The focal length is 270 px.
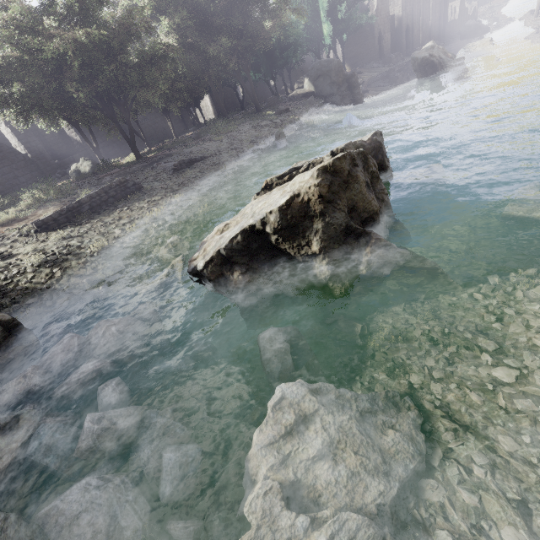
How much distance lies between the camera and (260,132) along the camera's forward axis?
696 inches

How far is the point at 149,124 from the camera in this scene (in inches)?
1259

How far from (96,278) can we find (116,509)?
5.37 m

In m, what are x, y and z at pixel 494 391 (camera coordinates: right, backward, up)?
(2.66, -3.19, -1.43)

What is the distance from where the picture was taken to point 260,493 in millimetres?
2508

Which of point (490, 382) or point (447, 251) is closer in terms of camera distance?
point (490, 382)

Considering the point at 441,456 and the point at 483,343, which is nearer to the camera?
the point at 441,456

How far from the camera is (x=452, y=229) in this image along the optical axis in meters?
6.02

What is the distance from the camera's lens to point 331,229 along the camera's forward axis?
13.1 feet

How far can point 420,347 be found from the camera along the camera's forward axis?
3939mm

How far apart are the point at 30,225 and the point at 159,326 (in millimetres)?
7514

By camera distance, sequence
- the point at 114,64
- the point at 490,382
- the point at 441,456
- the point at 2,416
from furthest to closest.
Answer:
the point at 114,64
the point at 2,416
the point at 490,382
the point at 441,456

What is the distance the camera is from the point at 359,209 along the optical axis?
4.25 m

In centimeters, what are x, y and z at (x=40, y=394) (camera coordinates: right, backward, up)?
(-356, -420, -193)

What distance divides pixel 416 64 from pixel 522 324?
29488mm

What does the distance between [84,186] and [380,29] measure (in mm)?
55166

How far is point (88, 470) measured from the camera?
347 centimetres

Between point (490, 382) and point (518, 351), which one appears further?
point (518, 351)

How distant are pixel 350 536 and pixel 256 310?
3151 mm

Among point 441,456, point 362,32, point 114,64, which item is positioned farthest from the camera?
point 362,32

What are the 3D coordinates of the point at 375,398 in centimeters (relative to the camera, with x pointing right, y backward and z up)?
(126, -325, -155)

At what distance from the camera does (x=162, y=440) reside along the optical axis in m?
3.51

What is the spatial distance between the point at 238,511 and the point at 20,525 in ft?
7.13
